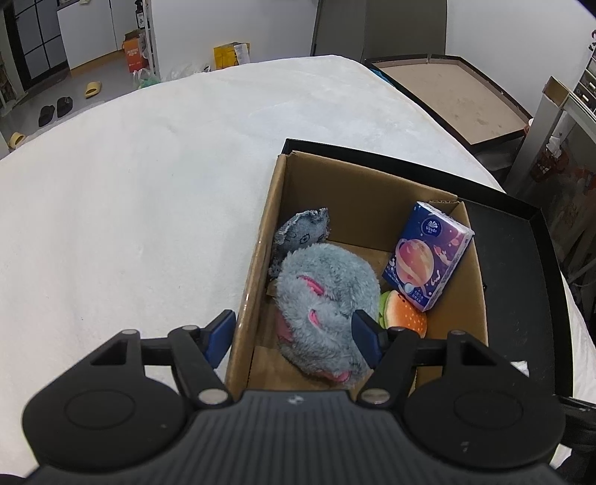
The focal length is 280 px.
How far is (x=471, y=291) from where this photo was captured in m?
0.169

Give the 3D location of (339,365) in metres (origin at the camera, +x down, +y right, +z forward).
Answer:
(0.070, 0.027, 0.158)

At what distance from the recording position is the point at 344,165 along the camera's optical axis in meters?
0.194

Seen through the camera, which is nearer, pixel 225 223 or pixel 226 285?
pixel 226 285

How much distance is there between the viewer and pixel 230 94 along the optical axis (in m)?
0.433

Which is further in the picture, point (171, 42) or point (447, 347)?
point (171, 42)

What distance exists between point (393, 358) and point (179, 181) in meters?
0.316

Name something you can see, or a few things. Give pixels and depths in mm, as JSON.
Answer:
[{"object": "blue tissue pack", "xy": [428, 253], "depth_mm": 189}, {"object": "grey fluffy plush", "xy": [324, 295], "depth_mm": 181}, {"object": "framed board", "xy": [454, 96], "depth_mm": 539}, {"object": "cardboard box", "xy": [373, 193], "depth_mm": 210}, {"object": "burger toy", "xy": [403, 317], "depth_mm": 193}, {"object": "denim toy", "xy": [302, 235], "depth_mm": 213}]

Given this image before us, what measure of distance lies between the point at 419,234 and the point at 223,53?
141.1 cm

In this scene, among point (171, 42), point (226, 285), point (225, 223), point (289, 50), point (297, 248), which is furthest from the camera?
point (289, 50)

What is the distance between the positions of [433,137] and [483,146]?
0.131 meters

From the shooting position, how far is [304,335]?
0.530 ft

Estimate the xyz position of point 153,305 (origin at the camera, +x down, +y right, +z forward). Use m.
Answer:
(0.052, -0.131, 0.229)

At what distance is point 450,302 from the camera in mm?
191

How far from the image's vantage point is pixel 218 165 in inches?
13.10

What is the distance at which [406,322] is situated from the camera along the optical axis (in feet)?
0.625

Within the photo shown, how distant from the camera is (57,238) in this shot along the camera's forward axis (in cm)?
25.2

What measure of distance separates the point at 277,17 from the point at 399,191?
1.518 metres
